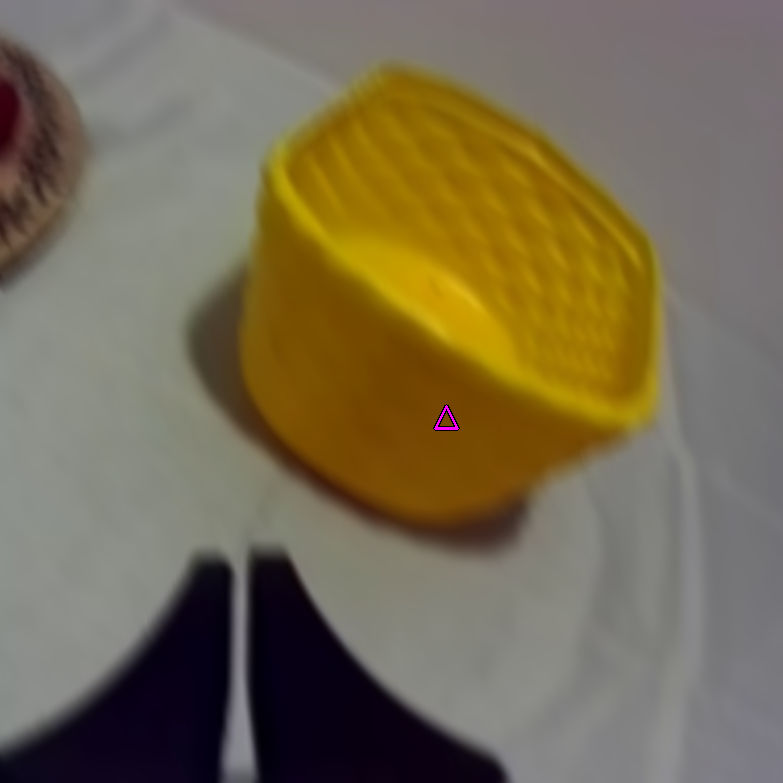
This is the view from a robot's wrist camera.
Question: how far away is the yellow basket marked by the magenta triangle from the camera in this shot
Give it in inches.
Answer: 11.1

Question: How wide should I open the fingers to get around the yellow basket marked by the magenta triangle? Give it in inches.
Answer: 6.5

